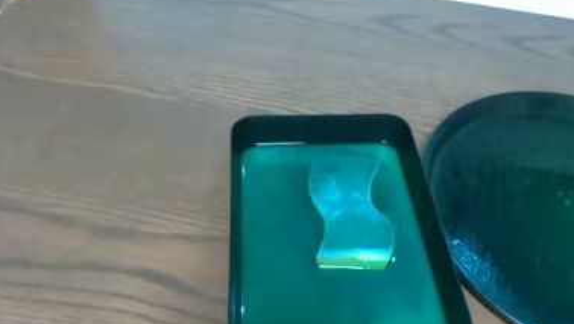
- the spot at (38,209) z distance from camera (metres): 0.49
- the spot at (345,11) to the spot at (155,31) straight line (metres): 0.28
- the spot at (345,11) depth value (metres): 0.76
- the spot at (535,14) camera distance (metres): 0.78
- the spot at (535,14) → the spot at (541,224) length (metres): 0.45
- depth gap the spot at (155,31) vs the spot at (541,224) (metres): 0.24
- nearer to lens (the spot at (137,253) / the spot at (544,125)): spot at (137,253)
